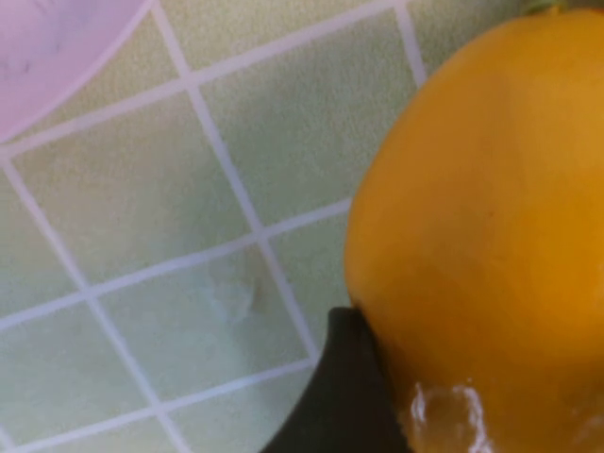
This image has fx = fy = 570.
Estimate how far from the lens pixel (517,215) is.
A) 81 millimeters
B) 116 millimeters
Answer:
A) 81 millimeters
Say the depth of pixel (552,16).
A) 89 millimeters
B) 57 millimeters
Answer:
A) 89 millimeters
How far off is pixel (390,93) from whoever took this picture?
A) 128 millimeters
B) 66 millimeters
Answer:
A) 128 millimeters
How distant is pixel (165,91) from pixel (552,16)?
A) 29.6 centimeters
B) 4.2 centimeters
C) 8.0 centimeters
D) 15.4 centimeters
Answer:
C) 8.0 centimeters
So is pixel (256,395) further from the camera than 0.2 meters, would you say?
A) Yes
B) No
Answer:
B) No
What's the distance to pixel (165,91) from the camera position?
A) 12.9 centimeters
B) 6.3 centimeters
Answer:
A) 12.9 centimeters
